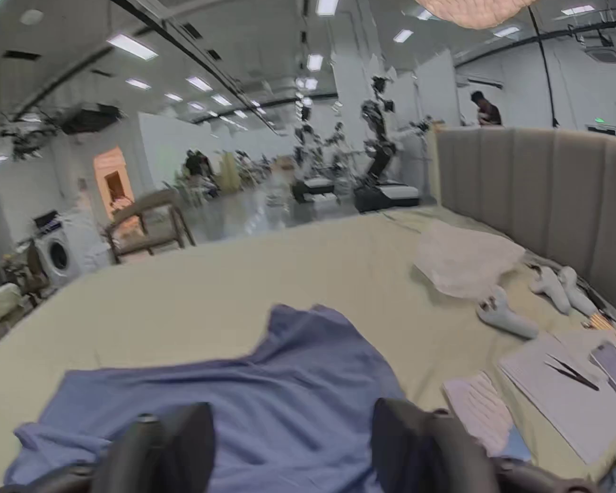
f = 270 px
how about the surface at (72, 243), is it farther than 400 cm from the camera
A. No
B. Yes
A
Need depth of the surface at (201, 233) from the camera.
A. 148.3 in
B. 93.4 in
A
